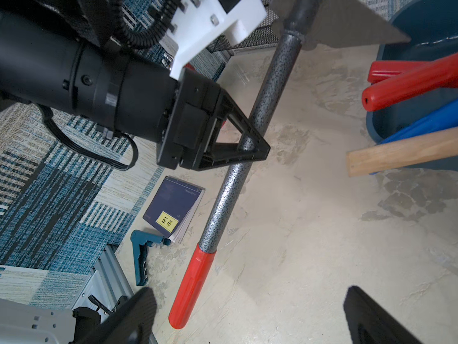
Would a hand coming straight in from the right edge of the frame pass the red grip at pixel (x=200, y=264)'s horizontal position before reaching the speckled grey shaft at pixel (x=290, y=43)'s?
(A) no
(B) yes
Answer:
A
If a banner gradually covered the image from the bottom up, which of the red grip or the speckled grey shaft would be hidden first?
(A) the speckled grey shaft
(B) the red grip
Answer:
B
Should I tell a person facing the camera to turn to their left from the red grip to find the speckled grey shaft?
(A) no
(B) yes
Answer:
B
